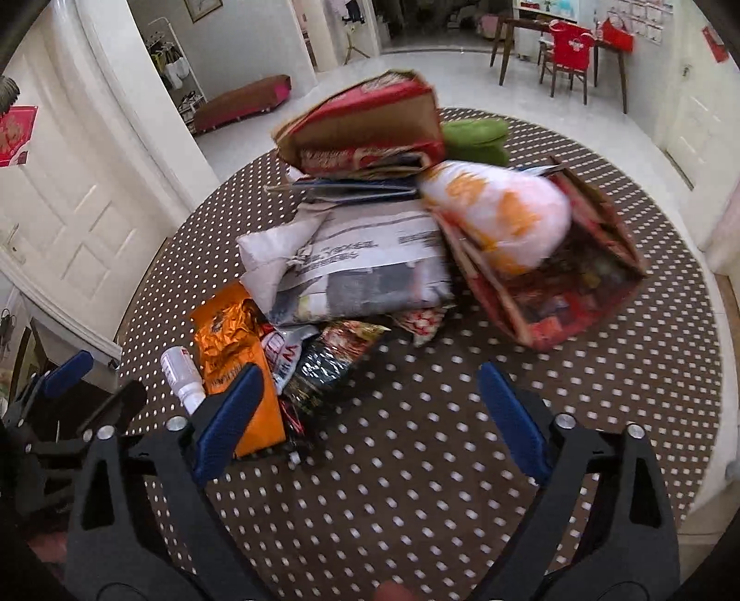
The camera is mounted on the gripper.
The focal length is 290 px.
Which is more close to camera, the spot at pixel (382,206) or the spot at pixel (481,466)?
the spot at pixel (481,466)
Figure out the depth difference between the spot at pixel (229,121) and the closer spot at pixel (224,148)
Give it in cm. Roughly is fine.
46 centimetres
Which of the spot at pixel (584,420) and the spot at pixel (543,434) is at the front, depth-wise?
the spot at pixel (543,434)
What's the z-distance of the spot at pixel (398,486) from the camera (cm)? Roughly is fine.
11 centimetres
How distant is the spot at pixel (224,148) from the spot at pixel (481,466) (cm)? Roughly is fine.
286 centimetres
